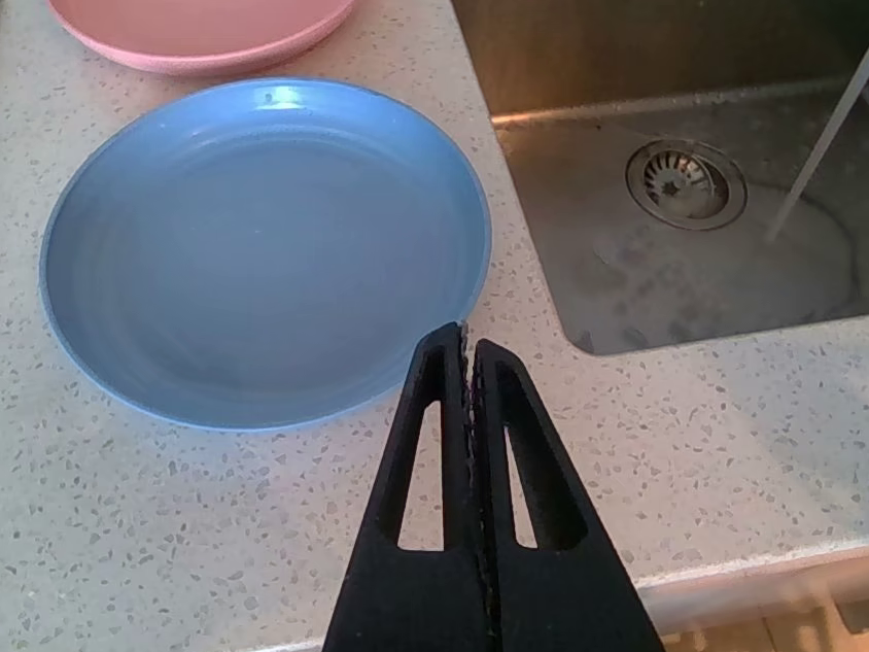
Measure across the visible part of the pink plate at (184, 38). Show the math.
Real span ≈ 13.0 cm
Edge pixels: (77, 38), (323, 38)
Span in pixels = 323 - 77 = 246 px
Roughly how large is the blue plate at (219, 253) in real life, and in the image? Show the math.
Real span ≈ 19.0 cm
Edge pixels: (42, 253), (488, 253)
Span in pixels = 488 - 42 = 446 px
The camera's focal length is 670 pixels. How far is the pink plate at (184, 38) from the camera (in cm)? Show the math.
Distance = focal length · real span / span in pixels = 670 · 13.0 / 246 = 35.4 cm
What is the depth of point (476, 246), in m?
0.295
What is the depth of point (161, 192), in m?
0.329
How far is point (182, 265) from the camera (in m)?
0.311
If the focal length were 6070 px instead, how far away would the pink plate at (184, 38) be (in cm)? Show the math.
Distance = focal length · real span / span in pixels = 6070 · 13.0 / 246 = 320.8 cm
